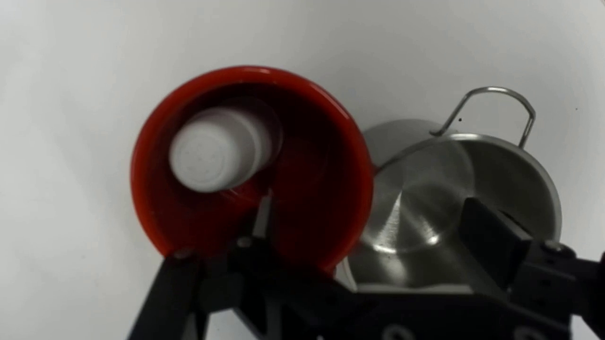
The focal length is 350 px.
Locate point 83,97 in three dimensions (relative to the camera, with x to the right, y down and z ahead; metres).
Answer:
(-0.127, -0.043, 0.200)

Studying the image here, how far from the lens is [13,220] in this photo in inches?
8.76

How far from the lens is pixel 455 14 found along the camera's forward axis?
0.187 meters

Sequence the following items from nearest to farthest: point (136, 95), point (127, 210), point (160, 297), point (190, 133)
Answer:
point (160, 297)
point (190, 133)
point (136, 95)
point (127, 210)

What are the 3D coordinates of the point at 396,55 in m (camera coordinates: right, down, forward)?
(0.052, -0.065, 0.193)

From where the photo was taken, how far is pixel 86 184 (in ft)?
0.707

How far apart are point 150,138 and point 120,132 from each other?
0.294ft

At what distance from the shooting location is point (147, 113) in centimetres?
20.3

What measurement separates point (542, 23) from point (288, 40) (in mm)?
138

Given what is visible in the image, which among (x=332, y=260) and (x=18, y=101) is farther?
(x=18, y=101)

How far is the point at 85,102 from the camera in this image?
0.660ft

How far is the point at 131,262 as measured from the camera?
0.231 m

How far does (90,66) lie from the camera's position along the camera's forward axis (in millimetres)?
196

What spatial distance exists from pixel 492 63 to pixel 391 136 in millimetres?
70

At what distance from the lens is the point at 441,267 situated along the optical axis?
0.692ft

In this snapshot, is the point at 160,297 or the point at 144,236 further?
the point at 144,236

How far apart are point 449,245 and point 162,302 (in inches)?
7.08

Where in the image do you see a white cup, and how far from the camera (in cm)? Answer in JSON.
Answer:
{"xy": [207, 154], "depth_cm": 13.7}
